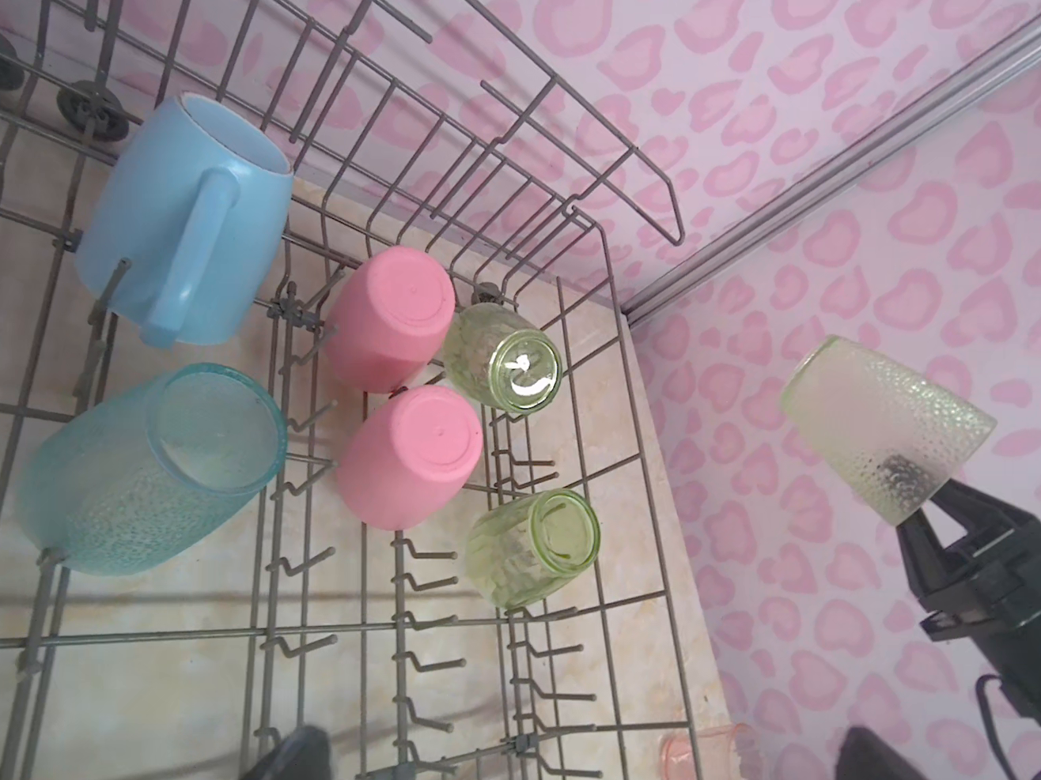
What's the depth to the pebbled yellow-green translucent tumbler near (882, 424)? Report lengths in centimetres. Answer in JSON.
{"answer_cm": 31.3}
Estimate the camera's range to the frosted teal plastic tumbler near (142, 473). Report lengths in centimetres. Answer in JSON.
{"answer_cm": 21.6}
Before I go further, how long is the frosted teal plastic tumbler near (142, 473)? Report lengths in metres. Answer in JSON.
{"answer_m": 0.128}
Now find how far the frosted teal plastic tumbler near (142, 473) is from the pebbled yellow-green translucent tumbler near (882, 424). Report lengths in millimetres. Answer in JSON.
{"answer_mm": 371}
